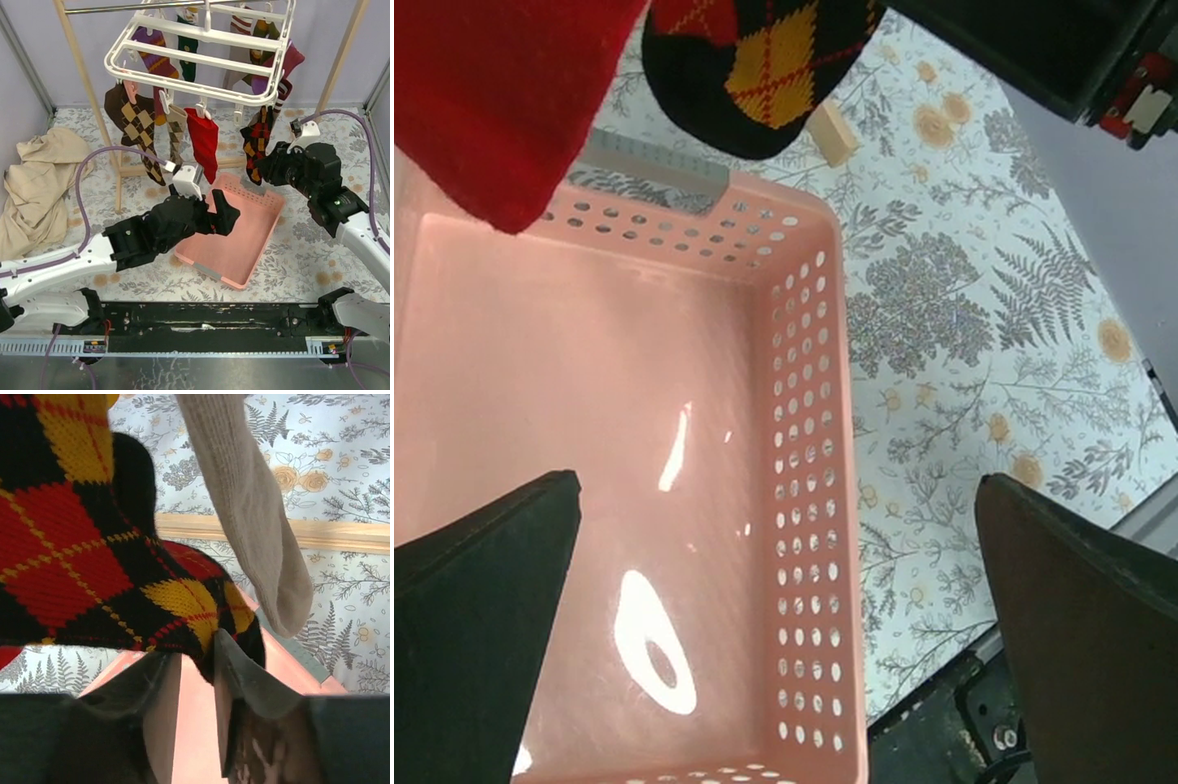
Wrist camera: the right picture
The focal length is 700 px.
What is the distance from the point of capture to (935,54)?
1.954ft

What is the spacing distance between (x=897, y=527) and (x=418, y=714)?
375 millimetres

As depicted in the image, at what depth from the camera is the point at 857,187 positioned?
50.6 cm

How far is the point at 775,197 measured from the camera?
35.9 centimetres

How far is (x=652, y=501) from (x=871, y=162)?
305 mm

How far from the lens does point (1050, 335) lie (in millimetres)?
562

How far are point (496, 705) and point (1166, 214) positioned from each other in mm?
681

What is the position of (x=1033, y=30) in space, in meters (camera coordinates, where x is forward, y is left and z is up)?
(0.174, -0.061, 0.090)

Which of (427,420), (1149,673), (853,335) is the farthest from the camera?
(853,335)

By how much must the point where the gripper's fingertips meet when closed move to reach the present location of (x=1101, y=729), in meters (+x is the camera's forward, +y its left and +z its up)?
(-0.057, -0.043, -0.024)

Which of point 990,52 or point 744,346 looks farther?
point 744,346

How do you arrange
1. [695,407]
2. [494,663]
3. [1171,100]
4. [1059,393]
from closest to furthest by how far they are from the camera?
[494,663]
[1171,100]
[695,407]
[1059,393]

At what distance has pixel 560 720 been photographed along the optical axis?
0.317 metres

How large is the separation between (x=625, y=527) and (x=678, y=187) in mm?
173

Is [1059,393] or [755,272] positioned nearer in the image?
[755,272]

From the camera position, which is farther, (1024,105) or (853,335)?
(1024,105)

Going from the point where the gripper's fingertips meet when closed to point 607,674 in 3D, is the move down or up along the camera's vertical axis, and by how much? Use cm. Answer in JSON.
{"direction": "down", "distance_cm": 11.5}

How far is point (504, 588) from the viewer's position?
11.1cm

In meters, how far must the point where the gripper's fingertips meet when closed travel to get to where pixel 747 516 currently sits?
0.246

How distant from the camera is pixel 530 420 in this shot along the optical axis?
13.71 inches

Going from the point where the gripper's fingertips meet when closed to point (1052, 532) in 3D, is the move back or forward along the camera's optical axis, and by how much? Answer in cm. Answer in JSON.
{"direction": "back", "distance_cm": 4.0}

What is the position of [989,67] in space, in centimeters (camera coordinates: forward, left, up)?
(18.0, -5.2, 8.4)

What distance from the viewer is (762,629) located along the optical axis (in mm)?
374

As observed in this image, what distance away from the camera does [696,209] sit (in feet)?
1.220

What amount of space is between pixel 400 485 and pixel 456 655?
0.828 feet

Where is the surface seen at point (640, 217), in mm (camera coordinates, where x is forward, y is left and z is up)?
(373, 78, 92)

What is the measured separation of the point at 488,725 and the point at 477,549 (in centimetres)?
2.8
